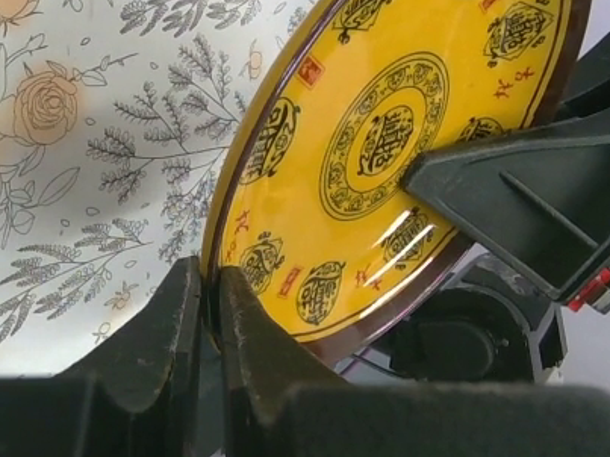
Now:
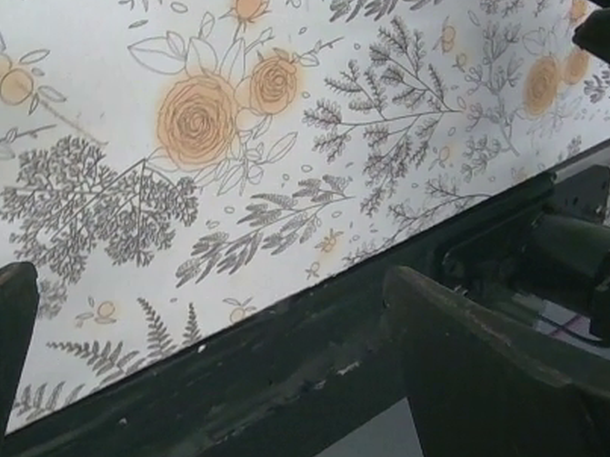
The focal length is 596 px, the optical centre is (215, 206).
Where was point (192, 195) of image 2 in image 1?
out of view
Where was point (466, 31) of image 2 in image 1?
[274, 57]
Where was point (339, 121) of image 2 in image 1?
[133, 154]
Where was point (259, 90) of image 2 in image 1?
[27, 113]
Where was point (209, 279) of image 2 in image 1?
out of view
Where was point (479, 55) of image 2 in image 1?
hidden
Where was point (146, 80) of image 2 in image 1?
out of view
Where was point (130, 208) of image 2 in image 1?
out of view
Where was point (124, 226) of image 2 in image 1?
out of view
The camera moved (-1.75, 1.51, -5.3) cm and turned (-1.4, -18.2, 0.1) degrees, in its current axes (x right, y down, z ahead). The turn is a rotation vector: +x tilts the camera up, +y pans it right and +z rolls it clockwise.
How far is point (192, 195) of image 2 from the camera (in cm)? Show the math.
Same point in image 1: out of view, so can't triangulate
Depth by eye ≈ 26.4 cm
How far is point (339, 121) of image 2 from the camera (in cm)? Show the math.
Same point in image 1: (133, 154)
Lens distortion: small
With the camera's turn undone = (133, 154) rotated by (1.4, 18.2, -0.1) degrees = (324, 139)
Disparity in y = 139 - 121 = 18 px
Pixels from centre = 139 - 206 = -67 px
Depth = (focal length * move down - pixels from centre * move ahead) / disparity = (596 * 1.51 - (-67) * (-5.3)) / 18 = (899.96 - 355.1) / 18 = 544.86 / 18 = 30.3 cm
